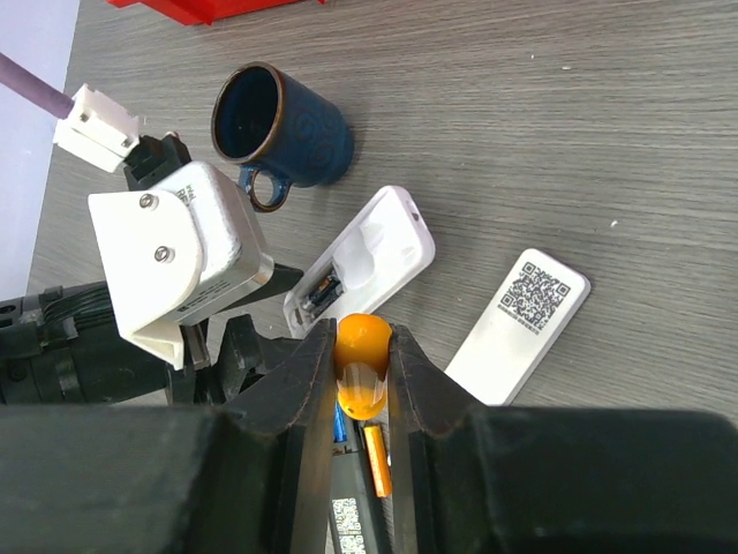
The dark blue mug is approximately 73 mm in width.
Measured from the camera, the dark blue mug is 256 mm away.
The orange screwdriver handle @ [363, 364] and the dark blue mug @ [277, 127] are 177 mm apart.
